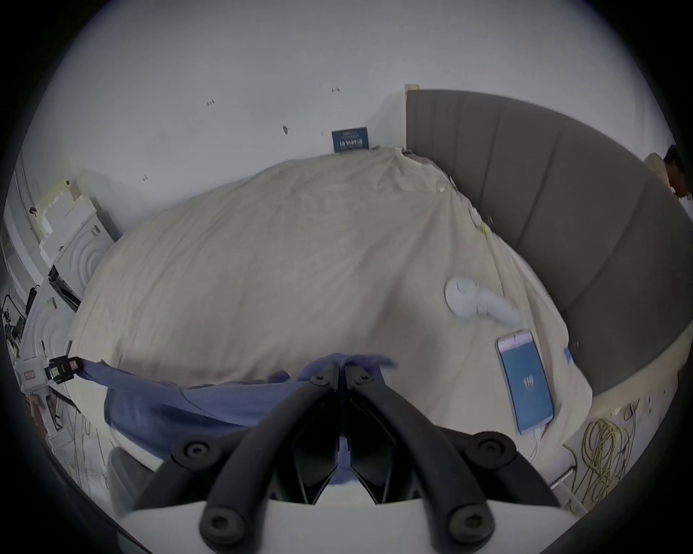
- camera depth of the point at x=193, y=246: 20.0 inches
- closest to lens, the white controller at x=476, y=303 or the point at x=514, y=238: The white controller at x=476, y=303
- closest to lens, the point at x=186, y=269 or the point at x=386, y=394: The point at x=386, y=394
- the point at x=299, y=260 z-depth: 15.7 inches
